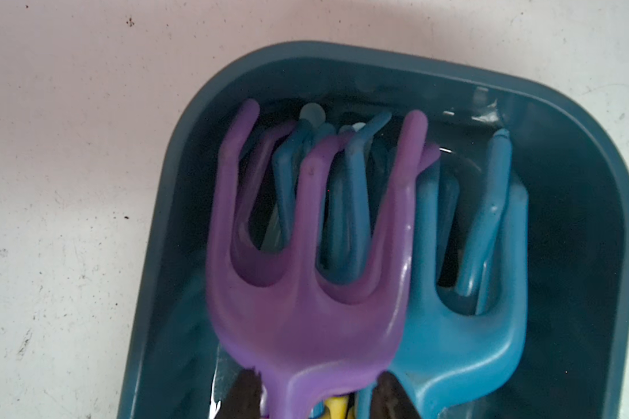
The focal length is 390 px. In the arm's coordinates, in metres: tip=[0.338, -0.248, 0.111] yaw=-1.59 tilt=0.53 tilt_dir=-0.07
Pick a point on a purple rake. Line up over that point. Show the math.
Purple rake: pixel (308, 313)
Where the gripper would land: (310, 342)
Gap right in the picture: about -0.001 m
Gap up in the picture: about 0.008 m
Picture right, in the arm's axes = (cos(yaw), sin(yaw)) = (cos(-1.59), sin(-1.59)) = (-0.019, -1.000)
Picture up, in the arm's axes = (-sin(yaw), cos(yaw)) = (1.000, -0.019)
Move = gap right * picture right + gap up * picture up = -0.001 * (-0.019, -1.000) + 0.008 * (1.000, -0.019) = (0.008, 0.001) m
Goal = tip + move = (0.338, -0.248) + (0.008, 0.001) = (0.346, -0.247) m
Distance to move = sqrt(0.008^2 + 0.001^2) = 0.008 m
Lined up before the move (within 0.02 m)? 0.008 < 0.02, so yes
